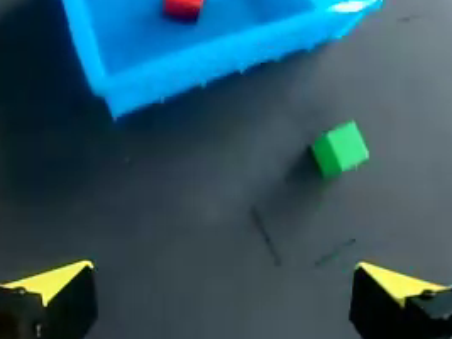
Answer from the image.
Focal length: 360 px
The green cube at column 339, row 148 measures 40 mm across.
